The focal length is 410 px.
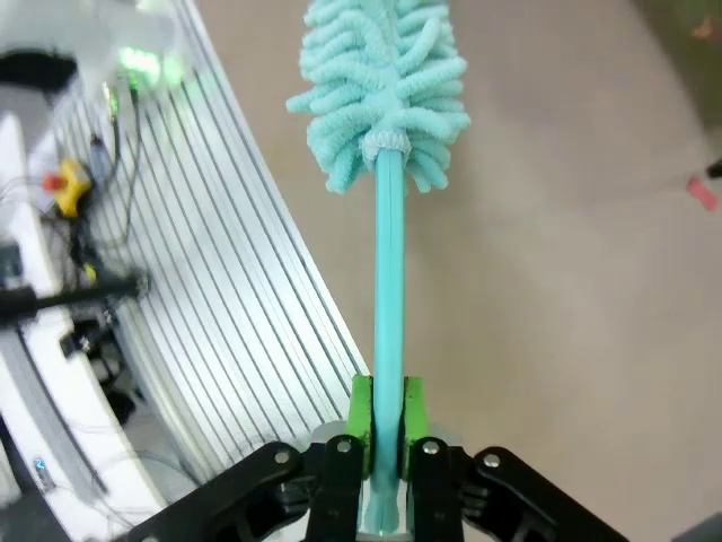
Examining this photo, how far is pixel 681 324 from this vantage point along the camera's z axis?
0.30m

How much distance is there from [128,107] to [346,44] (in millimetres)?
611

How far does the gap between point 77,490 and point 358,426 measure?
929 mm

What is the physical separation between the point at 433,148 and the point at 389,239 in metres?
0.05

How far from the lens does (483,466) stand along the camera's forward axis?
96 millimetres

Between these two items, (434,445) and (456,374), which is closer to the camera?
(434,445)

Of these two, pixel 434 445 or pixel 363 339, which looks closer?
pixel 434 445

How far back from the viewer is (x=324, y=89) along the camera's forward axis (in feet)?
0.52

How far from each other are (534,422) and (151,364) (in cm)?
63.2

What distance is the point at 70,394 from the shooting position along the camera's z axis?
0.62 m

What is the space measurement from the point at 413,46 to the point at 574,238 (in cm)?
25.2

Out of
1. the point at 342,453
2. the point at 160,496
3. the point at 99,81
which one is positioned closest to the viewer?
the point at 342,453

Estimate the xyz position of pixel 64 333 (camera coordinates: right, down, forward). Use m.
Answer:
(-0.531, 0.095, 0.591)

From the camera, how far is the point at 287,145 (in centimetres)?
38.9

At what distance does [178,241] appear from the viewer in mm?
611

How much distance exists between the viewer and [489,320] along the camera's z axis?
1.171 ft

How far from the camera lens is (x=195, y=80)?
1.856ft

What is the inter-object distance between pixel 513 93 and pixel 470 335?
22.6 centimetres

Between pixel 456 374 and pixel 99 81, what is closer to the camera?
pixel 456 374

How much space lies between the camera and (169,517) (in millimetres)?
75

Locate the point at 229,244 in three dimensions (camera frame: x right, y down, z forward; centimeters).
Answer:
(-19.5, -5.4, 58.5)

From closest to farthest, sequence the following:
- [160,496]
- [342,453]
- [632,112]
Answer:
1. [342,453]
2. [632,112]
3. [160,496]

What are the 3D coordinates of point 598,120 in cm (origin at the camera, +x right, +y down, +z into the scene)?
(21.3, -14.4, 30.1)
